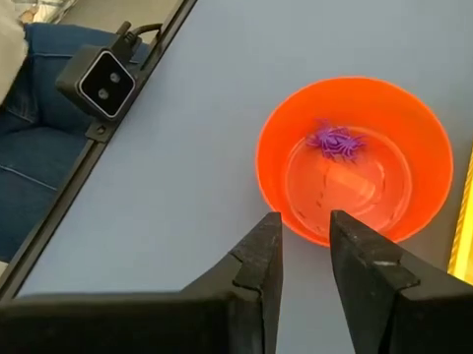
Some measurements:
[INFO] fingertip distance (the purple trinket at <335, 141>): 0.145 m
